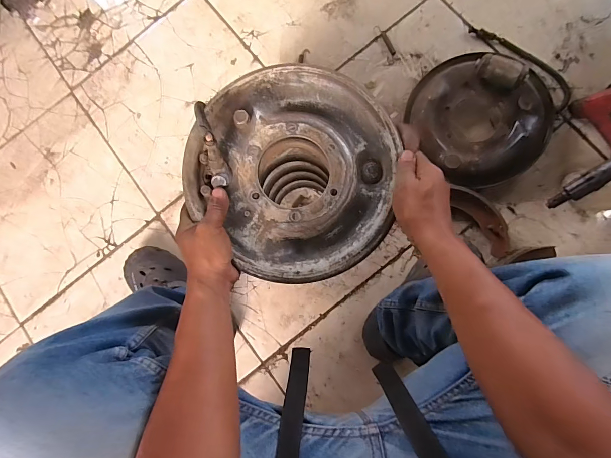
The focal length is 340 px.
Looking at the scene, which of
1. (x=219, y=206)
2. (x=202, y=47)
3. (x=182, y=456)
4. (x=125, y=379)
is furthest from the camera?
(x=202, y=47)

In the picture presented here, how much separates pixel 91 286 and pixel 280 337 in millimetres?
459

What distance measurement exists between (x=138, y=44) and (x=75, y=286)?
611 millimetres

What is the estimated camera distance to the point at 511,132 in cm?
66.3

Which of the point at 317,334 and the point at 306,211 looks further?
the point at 317,334

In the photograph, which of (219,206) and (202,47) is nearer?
(219,206)

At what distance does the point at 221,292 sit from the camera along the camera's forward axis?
38.1 centimetres

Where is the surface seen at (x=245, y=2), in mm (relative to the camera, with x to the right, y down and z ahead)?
(-142, -539, 796)

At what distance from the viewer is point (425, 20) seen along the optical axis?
0.75 metres

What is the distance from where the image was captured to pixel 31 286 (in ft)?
2.58

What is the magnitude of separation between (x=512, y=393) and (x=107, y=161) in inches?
35.12

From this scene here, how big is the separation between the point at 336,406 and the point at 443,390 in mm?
376

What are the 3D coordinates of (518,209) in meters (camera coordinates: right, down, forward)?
(0.438, -0.039, 0.692)

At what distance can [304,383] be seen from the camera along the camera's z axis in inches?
16.02

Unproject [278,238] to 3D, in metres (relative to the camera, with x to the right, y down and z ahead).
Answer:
(-0.034, 0.012, 0.429)

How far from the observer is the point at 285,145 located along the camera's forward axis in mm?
438

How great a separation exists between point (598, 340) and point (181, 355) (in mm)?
384

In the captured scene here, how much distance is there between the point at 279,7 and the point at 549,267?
0.78m

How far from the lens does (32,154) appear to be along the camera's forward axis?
0.83 metres

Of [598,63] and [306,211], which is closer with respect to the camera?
[306,211]

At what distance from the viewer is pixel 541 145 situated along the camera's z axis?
2.131ft

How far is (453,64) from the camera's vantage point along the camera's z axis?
0.69 meters

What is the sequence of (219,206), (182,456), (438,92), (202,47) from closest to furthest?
(182,456) < (219,206) < (438,92) < (202,47)
